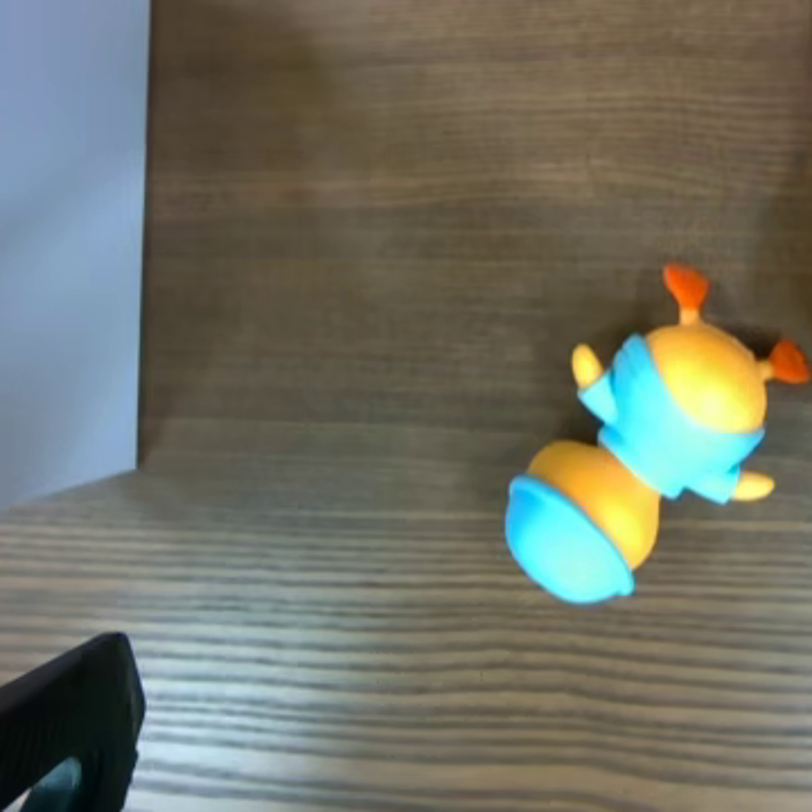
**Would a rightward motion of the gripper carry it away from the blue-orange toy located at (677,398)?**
No.

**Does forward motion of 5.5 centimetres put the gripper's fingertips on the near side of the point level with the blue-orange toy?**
Yes.

